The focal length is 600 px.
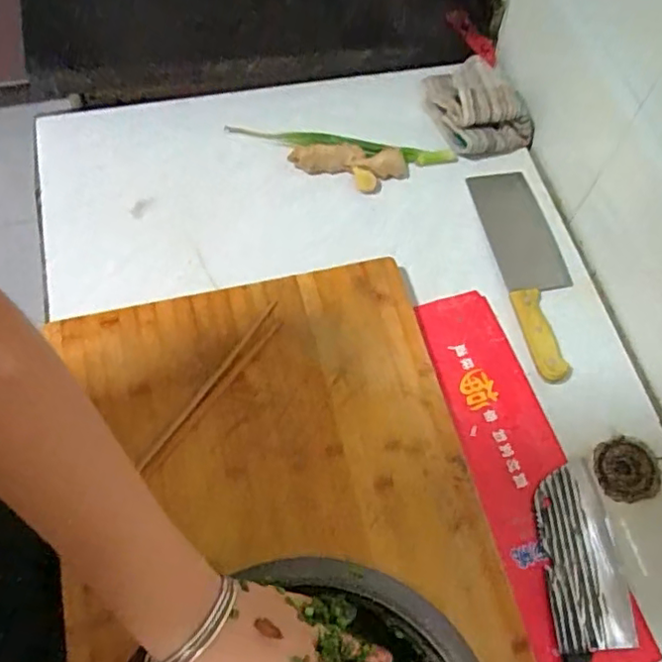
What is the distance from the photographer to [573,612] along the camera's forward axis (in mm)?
518

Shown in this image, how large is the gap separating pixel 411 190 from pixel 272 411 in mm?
344

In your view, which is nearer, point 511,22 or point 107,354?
point 107,354

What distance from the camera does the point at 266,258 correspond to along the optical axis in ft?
2.336

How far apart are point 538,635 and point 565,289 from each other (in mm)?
378

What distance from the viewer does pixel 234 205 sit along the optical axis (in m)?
0.749

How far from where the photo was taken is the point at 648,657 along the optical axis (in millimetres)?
506

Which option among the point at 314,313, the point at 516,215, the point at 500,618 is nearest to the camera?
the point at 500,618

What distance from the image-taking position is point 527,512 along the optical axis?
0.566 metres

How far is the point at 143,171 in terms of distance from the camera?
76.9cm

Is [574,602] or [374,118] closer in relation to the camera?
[574,602]

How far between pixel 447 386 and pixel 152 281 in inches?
13.62

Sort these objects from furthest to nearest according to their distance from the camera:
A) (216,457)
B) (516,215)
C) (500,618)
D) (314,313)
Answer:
(516,215), (314,313), (216,457), (500,618)

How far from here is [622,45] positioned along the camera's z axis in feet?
2.282

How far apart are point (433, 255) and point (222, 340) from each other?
0.849 ft

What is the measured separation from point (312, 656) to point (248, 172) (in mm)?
584

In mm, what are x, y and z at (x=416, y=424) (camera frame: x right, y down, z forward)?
(84, 92, 584)

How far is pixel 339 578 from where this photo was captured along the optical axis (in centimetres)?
40.6

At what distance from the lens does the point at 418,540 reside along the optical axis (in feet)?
1.751

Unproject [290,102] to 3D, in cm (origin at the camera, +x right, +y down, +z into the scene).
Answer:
(-5.2, -30.4, 83.7)

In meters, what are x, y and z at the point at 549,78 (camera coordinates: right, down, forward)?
(0.295, -0.339, 0.822)

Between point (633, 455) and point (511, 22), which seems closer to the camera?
point (633, 455)

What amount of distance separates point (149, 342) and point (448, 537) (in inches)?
13.80
